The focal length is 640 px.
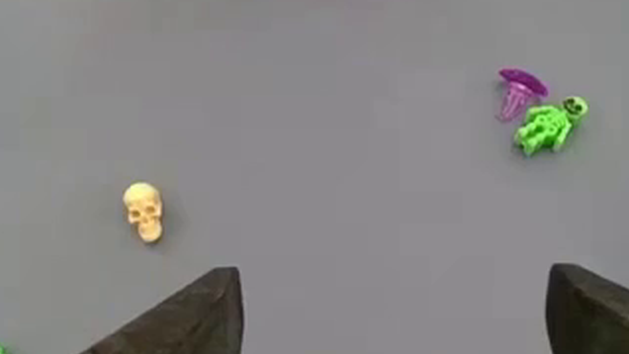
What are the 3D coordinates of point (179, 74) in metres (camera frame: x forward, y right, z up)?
(0.306, -0.064, 0.048)

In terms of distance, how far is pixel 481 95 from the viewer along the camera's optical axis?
0.294m

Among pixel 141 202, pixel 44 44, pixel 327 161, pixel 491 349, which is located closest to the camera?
pixel 491 349

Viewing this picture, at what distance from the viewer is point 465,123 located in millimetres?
286

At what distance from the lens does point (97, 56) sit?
1.028 ft

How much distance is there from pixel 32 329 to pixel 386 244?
0.469ft

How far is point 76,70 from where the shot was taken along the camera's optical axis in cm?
31.0

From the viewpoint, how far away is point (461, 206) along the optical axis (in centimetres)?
26.7

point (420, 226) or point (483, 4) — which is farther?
point (483, 4)

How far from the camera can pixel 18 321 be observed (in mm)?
251

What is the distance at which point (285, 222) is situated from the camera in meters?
0.267

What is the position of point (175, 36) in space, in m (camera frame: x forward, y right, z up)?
(0.317, -0.068, 0.068)

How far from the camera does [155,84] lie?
0.997 ft

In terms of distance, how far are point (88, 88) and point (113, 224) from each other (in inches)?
2.92

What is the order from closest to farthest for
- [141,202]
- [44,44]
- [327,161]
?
[141,202] → [327,161] → [44,44]

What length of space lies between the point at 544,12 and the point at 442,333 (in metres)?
0.172

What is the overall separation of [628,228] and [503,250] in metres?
0.054

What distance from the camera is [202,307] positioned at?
8.7cm

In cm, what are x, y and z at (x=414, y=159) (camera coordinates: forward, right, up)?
(27.9, 4.4, 0.8)

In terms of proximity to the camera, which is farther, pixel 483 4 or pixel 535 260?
pixel 483 4

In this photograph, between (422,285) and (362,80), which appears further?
(362,80)

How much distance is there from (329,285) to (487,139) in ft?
0.319

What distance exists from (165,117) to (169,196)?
0.041 m
